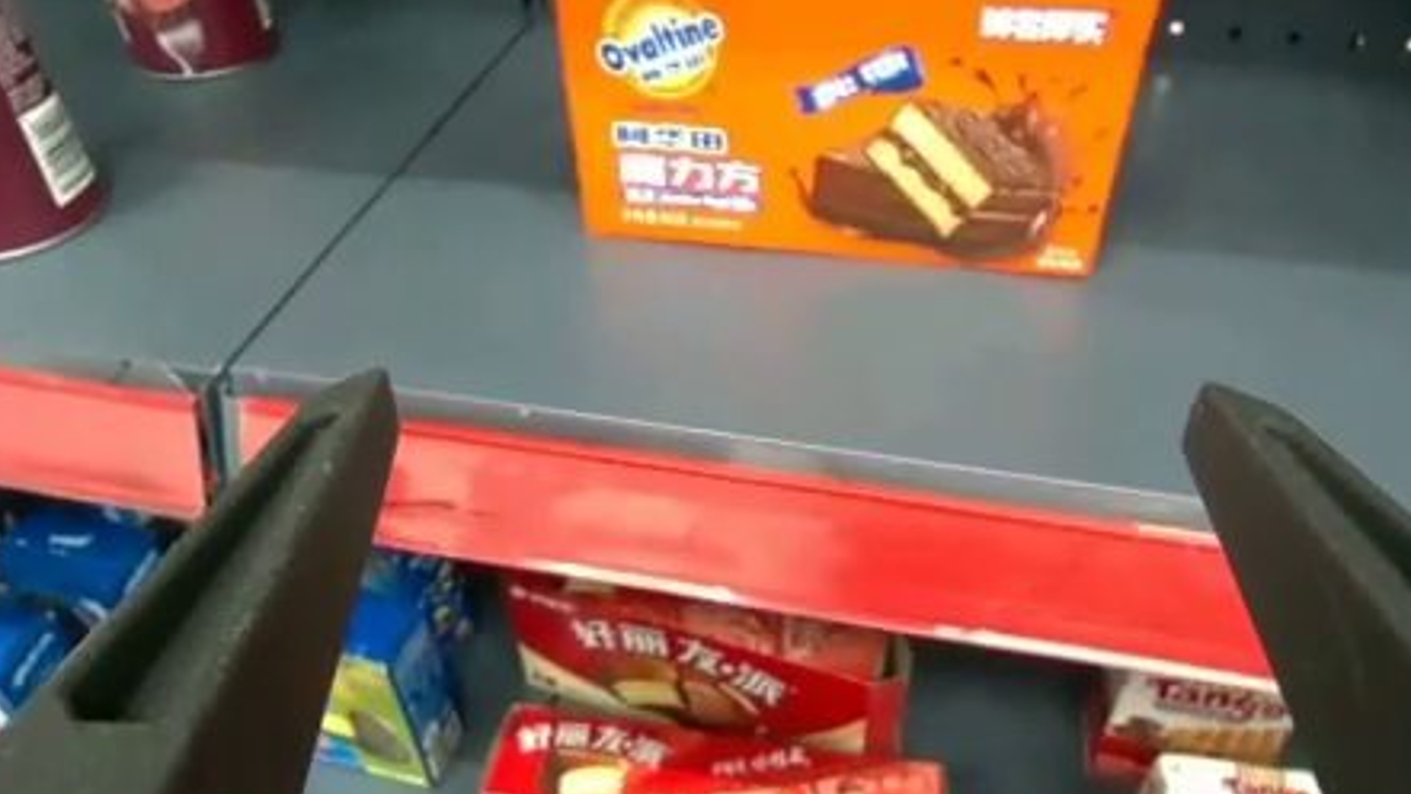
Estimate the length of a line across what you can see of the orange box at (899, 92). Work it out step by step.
Physical span: about 17.7 cm
Opposite edges: (569, 80), (1135, 102)
Apparent span = sqrt((1135 - 569)^2 + (102 - 80)^2) = 566 px
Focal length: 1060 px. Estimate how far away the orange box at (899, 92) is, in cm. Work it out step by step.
Depth = focal length * physical span / apparent span = 1060 * 17.7 / 566 = 33.1 cm
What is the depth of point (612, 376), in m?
0.32
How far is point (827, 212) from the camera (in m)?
0.36
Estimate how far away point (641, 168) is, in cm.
36.1
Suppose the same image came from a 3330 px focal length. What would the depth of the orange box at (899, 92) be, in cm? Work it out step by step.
Depth = focal length * physical span / apparent span = 3330 * 17.7 / 566 = 104.1 cm
